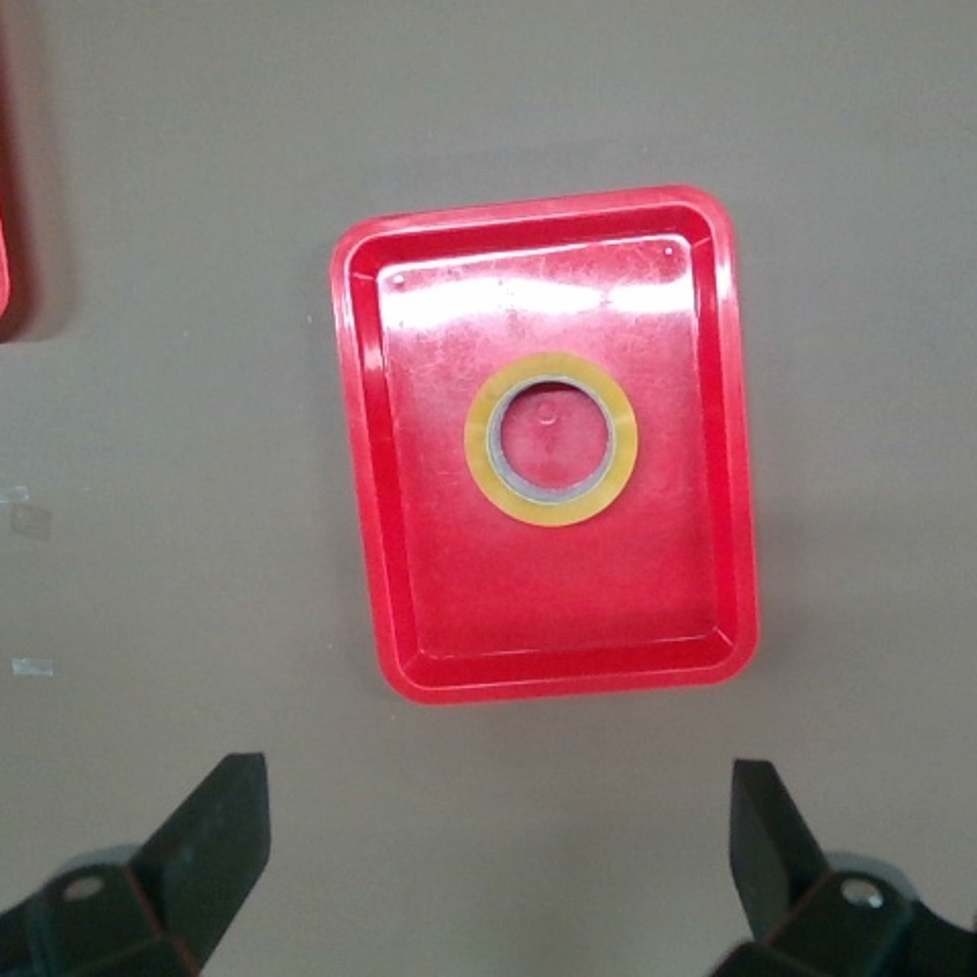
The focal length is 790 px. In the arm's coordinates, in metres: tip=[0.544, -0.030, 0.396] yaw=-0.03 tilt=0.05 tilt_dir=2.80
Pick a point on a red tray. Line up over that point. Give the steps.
Red tray: at (509, 595)
Spot straight below the gripper: (565, 518)
Gap right in the image ≈ -0.040 m
Gap up in the image ≈ -0.056 m
Image right, in the arm's axes = (cos(yaw), sin(yaw)) = (cos(-0.03), sin(-0.03)) = (1.000, -0.030)
Image up, in the arm's axes = (-sin(yaw), cos(yaw)) = (0.030, 1.000)
Move = gap right * image right + gap up * image up = -0.040 * (1.000, -0.030) + (-0.056) * (0.030, 1.000) = (-0.042, -0.055) m
Target = tip + move = (0.544, -0.030) + (-0.042, -0.055) = (0.502, -0.085) m
Distance to move = sqrt((-0.042)^2 + (-0.055)^2) = 0.069 m
Already lined up (within 0.02 m)? 0.069 >= 0.02, so no
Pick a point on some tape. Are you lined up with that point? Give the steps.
Tape: at (534, 503)
Spot straight below the gripper: (565, 518)
Gap right in the image ≈ -0.019 m
Gap up in the image ≈ 0.016 m
Image right, in the arm's axes = (cos(yaw), sin(yaw)) = (cos(-0.03), sin(-0.03)) = (1.000, -0.030)
Image up, in the arm's axes = (-sin(yaw), cos(yaw)) = (0.030, 1.000)
Move = gap right * image right + gap up * image up = -0.019 * (1.000, -0.030) + 0.016 * (0.030, 1.000) = (-0.019, 0.017) m
Target = tip + move = (0.544, -0.030) + (-0.019, 0.017) = (0.525, -0.013) m
Distance to move = sqrt((-0.019)^2 + 0.017^2) = 0.025 m
Lined up (within 0.02 m)? 0.025 >= 0.02, so no
